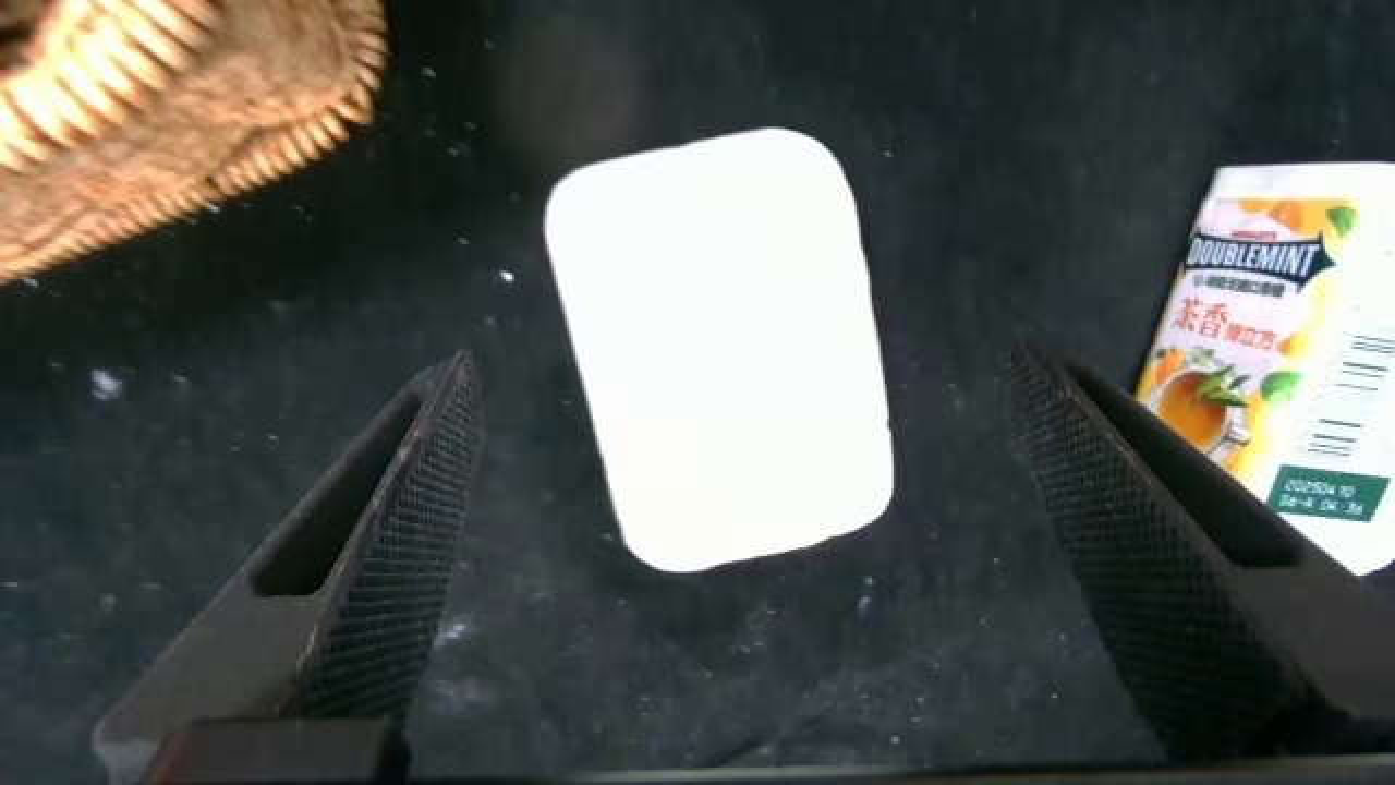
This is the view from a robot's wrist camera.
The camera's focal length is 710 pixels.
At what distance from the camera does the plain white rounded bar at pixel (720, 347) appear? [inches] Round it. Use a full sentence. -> The plain white rounded bar at pixel (720, 347) lies at roughly 6 in from the camera.
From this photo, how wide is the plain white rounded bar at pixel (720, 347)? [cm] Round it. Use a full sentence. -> A grasp on the plain white rounded bar at pixel (720, 347) requires a jaw opening of about 6 cm.
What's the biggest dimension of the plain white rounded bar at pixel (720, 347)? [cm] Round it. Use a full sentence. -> The maximum extent of the plain white rounded bar at pixel (720, 347) is roughly 9 cm.
